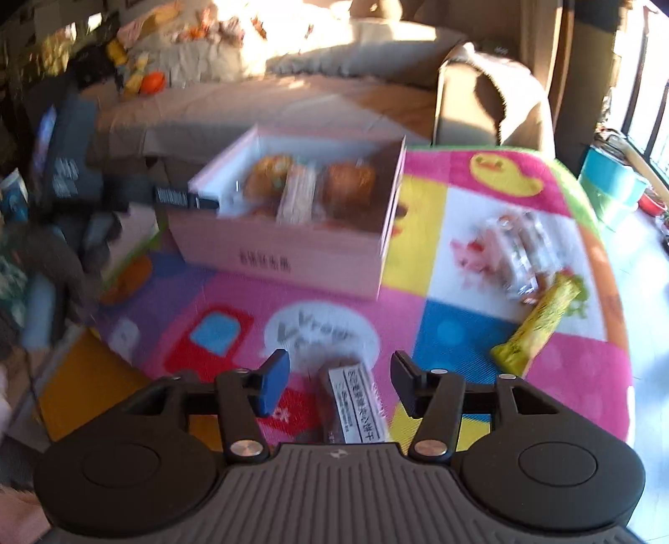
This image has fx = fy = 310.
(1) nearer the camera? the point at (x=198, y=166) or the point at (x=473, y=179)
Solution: the point at (x=473, y=179)
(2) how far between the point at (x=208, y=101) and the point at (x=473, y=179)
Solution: 108.7 cm
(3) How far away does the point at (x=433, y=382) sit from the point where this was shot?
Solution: 9.2 cm
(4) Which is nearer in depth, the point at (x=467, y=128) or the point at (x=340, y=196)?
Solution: the point at (x=340, y=196)
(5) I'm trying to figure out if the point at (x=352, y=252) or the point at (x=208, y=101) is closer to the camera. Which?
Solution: the point at (x=352, y=252)
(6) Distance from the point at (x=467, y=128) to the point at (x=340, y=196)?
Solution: 49.9 cm
